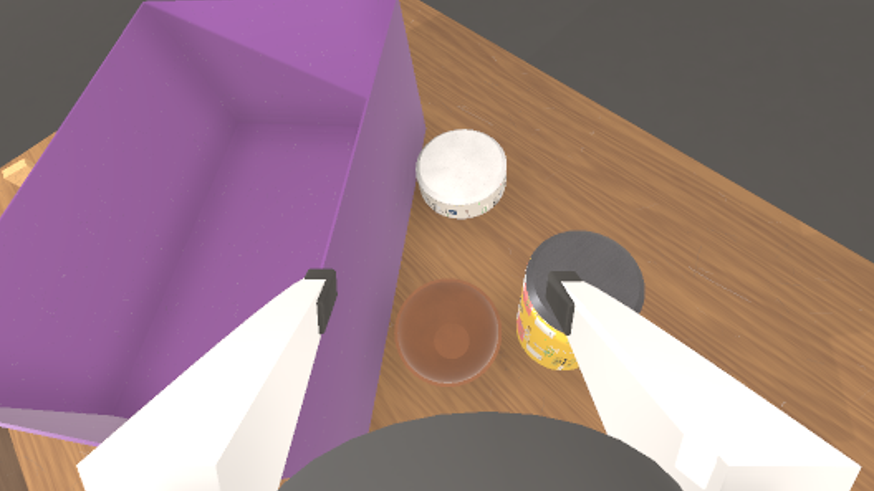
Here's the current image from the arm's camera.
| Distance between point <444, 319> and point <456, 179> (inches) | 4.9in |
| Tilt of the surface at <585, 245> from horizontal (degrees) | 0 degrees |
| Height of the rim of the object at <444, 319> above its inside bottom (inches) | 1.6in |
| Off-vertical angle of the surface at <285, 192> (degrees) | 90 degrees |
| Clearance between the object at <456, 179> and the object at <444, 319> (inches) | 2.9in |
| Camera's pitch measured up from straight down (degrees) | 25 degrees |
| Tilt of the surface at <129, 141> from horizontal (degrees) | 90 degrees |
